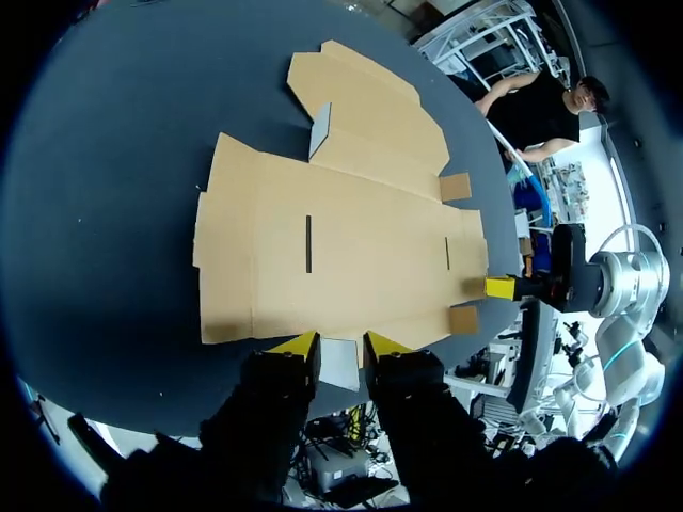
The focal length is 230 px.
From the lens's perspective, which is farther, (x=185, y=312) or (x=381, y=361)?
(x=185, y=312)

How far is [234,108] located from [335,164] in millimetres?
106

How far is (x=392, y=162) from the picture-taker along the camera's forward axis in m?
0.23

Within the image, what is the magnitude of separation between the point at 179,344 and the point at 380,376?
0.13 metres

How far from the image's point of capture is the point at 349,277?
18.5cm

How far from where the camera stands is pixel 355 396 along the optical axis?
6.94 inches

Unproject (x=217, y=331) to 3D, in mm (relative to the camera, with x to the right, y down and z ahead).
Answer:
(-74, 48, 112)

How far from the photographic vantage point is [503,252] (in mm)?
417

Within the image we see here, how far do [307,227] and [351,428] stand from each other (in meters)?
1.15

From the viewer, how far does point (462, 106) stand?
44.5 centimetres

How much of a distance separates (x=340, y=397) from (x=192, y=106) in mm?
279

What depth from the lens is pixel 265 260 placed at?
14.9cm

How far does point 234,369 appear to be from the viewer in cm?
12.7

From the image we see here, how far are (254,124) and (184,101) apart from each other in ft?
0.23

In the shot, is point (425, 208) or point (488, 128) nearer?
point (425, 208)

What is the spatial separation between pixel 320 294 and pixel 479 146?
1.741ft

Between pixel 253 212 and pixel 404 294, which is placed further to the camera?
pixel 404 294

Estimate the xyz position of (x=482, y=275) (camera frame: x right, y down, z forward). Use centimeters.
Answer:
(20.7, 3.7, 28.8)

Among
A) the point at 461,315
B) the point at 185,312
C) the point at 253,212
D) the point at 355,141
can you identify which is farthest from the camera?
the point at 461,315

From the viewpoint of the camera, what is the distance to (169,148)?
0.12 meters

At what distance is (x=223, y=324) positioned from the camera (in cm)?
11.6

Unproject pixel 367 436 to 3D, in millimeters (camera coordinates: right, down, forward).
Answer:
(137, 1061, 953)

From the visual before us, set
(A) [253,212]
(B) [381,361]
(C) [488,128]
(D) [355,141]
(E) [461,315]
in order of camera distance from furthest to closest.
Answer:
(C) [488,128], (E) [461,315], (D) [355,141], (A) [253,212], (B) [381,361]
